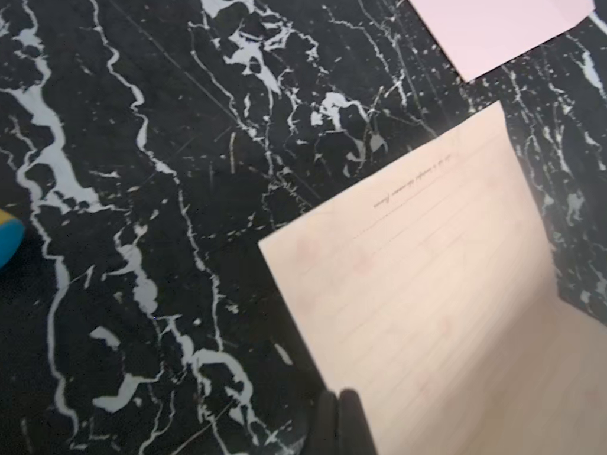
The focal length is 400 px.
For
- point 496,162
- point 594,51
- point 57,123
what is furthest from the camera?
point 594,51

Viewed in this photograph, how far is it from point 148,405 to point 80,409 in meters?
0.023

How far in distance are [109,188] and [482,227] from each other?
154mm

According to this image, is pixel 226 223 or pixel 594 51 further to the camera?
pixel 594 51

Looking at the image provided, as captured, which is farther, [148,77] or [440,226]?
[148,77]

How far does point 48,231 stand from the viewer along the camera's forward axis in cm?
17.0

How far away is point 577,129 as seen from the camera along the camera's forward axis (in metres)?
0.231

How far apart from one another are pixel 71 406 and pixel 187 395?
0.039 meters

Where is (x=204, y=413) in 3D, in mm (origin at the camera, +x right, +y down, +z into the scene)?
(-37, 66, 164)

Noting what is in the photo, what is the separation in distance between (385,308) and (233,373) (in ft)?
0.264

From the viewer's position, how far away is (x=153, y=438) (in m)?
0.160

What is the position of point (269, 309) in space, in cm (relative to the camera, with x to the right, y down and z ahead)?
(-1.4, 3.2, 17.7)

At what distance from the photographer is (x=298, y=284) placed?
10.2 centimetres

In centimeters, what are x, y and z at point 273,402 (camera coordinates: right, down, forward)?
(-1.1, 6.5, 16.9)

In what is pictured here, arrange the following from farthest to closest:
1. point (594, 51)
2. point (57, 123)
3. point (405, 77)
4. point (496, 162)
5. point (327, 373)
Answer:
point (594, 51) > point (405, 77) > point (57, 123) > point (496, 162) > point (327, 373)

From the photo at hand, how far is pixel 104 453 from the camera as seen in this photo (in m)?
0.157

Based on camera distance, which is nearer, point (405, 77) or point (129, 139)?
point (129, 139)

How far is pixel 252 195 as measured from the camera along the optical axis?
0.613ft

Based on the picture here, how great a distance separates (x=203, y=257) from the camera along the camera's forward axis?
177 millimetres

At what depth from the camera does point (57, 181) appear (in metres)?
0.175

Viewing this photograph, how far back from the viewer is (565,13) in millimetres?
248

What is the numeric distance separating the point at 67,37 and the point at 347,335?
183mm

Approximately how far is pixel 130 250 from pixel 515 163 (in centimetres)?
16.7
